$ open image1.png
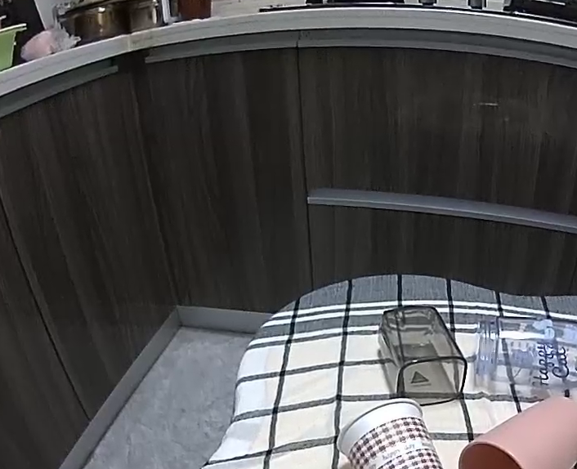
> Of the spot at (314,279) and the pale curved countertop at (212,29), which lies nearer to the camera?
The nearer to the camera, of the spot at (314,279) and the pale curved countertop at (212,29), is the pale curved countertop at (212,29).
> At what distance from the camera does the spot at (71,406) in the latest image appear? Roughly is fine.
The depth of the spot at (71,406) in the latest image is 90 cm.
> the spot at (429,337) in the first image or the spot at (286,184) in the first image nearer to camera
From the camera's viewpoint, the closer of the spot at (429,337) in the first image and the spot at (286,184) in the first image is the spot at (429,337) in the first image.
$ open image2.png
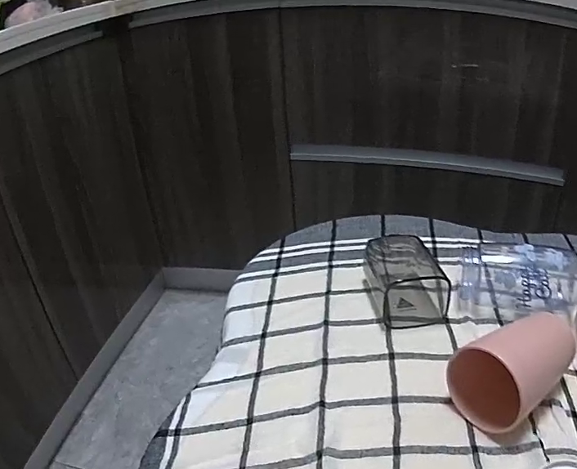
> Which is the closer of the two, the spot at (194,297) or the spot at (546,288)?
Of the spot at (194,297) and the spot at (546,288), nearest the camera position is the spot at (546,288).
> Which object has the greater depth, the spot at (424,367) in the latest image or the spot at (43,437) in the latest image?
Of the spot at (424,367) in the latest image and the spot at (43,437) in the latest image, the camera is farther from the spot at (43,437) in the latest image.
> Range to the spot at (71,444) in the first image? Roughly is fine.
The distance between the lens and the spot at (71,444) in the first image is 89 cm.
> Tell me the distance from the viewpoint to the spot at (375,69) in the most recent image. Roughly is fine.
From the look of it, the spot at (375,69) in the most recent image is 95 cm from the camera.
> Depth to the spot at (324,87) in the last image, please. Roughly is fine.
The camera sees the spot at (324,87) in the last image at a depth of 100 cm.
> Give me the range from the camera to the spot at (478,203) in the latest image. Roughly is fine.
The depth of the spot at (478,203) in the latest image is 102 cm.
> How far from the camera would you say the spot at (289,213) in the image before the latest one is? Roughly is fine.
The distance between the lens and the spot at (289,213) in the image before the latest one is 111 cm.
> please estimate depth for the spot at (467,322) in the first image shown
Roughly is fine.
The distance between the lens and the spot at (467,322) in the first image shown is 54 cm.
